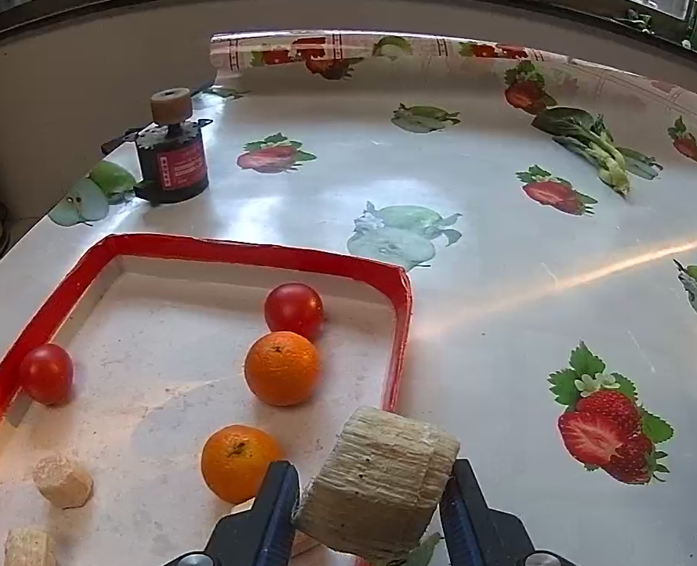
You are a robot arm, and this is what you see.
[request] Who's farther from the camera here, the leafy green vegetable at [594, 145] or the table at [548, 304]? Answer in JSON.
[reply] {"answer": "leafy green vegetable"}
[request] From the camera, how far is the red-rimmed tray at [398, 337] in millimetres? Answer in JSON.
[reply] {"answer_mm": 251}
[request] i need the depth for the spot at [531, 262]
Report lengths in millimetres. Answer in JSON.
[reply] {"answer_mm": 335}
